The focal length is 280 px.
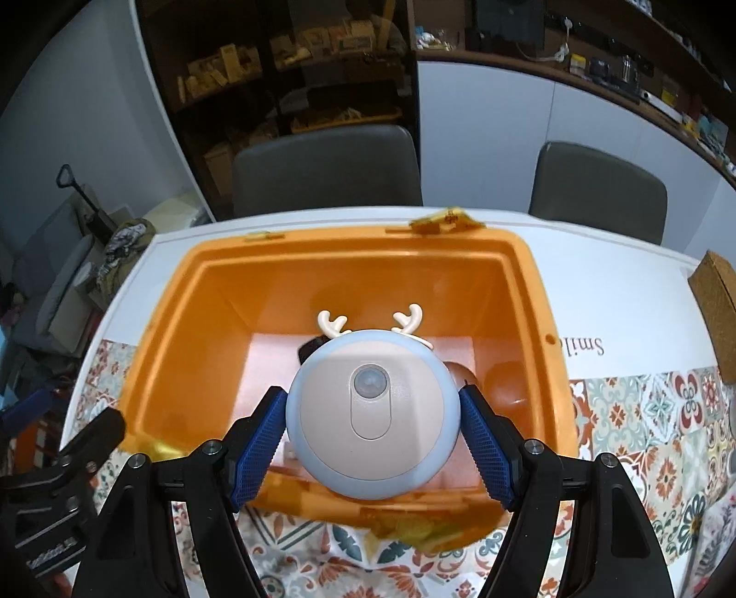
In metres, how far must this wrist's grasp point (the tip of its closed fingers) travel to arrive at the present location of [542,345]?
0.098

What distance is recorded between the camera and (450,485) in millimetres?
214

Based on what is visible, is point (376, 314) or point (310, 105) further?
point (310, 105)

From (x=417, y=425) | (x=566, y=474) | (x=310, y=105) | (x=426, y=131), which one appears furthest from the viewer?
(x=310, y=105)

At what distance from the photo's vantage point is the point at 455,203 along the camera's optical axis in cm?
84.8

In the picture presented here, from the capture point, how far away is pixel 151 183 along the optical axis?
45.07 inches

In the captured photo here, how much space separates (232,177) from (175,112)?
63.0 centimetres

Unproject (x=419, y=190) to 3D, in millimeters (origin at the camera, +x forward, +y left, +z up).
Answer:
(493, -89, 239)

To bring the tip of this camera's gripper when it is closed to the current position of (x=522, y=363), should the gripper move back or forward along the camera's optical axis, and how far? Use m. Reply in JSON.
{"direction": "forward", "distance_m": 0.025}

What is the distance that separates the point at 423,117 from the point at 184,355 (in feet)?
2.517

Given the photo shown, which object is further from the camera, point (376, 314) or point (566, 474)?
point (376, 314)

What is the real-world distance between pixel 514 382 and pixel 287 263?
193 millimetres

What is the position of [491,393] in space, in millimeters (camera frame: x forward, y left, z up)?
(219, -100, -64)

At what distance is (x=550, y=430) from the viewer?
0.118 meters

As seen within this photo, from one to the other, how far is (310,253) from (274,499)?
17.4 centimetres

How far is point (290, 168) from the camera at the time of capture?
0.477 metres

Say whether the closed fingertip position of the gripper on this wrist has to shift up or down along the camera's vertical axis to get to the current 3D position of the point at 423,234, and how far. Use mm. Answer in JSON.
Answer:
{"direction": "up", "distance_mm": 97}

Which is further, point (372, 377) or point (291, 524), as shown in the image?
point (291, 524)

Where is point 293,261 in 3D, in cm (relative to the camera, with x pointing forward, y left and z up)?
(22.1, 6.4, 4.5)

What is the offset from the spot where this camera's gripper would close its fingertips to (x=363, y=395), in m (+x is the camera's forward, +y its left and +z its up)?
(-0.029, 0.004, 0.008)

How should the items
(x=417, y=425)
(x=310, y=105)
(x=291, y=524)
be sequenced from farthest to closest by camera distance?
(x=310, y=105) → (x=291, y=524) → (x=417, y=425)

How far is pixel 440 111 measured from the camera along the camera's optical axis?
0.598 meters

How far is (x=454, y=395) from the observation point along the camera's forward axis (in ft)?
0.335

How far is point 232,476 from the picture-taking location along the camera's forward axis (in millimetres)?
64

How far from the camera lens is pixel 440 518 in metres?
0.096

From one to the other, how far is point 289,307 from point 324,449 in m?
0.200

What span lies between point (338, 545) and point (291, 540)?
4.6 cm
